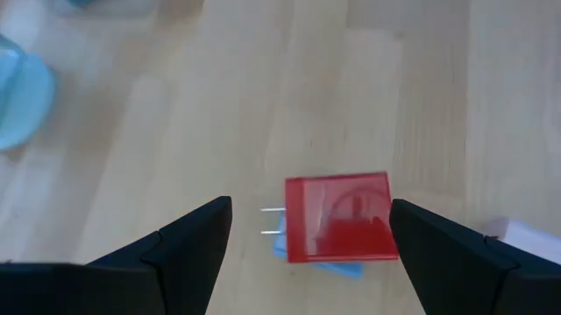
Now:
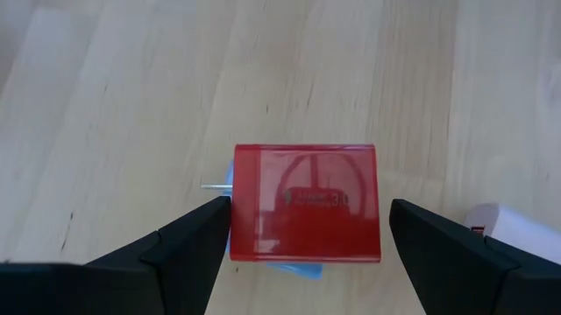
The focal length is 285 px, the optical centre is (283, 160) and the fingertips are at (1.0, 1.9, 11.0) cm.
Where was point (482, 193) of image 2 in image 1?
[497, 208]
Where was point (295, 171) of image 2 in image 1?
[330, 194]
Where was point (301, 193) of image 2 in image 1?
[336, 211]
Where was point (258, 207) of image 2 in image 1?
[304, 223]
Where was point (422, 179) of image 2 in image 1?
[445, 197]
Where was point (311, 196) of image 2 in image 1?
[344, 212]
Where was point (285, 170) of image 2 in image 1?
[323, 194]
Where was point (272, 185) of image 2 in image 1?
[313, 206]
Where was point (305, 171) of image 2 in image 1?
[337, 195]
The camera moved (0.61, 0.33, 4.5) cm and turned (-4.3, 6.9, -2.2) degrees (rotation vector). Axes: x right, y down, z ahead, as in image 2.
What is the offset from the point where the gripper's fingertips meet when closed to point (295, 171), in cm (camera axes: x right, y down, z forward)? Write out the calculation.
Match in image 1: (330, 194)
Lens distortion: small
Corrected for the turn = (330, 194) rotated by (4.3, -6.9, 2.2) degrees = (294, 173)
Disparity in y = 173 - 171 = 2 px, too small to triangulate
Depth ≈ 10.8 cm
Right of the camera = (x - centre x) · depth / focal length = (295 - 283) · 10.8 / 285 = 0.5 cm
Down from the camera = (y - centre y) · depth / focal length = (171 - 160) · 10.8 / 285 = 0.4 cm
From the fingertips = (right, down, depth) - fingertips = (0.5, 0.4, 10.8) - (1.0, 1.9, 11.0) = (-0.5, -1.5, -0.2) cm
Between the fingers? maybe
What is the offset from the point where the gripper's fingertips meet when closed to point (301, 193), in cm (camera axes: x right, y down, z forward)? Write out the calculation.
Match in image 1: (336, 211)
Lens distortion: small
Corrected for the turn = (336, 211) rotated by (4.3, -6.9, 2.2) degrees = (299, 190)
Disparity in y = 190 - 193 = -3 px, too small to triangulate
Depth ≈ 10.6 cm
Right of the camera = (x - centre x) · depth / focal length = (301 - 283) · 10.6 / 285 = 0.7 cm
Down from the camera = (y - centre y) · depth / focal length = (193 - 160) · 10.6 / 285 = 1.2 cm
From the fingertips = (right, down, depth) - fingertips = (0.7, 1.2, 10.6) - (1.0, 1.9, 11.0) = (-0.3, -0.7, -0.4) cm
Between the fingers? yes
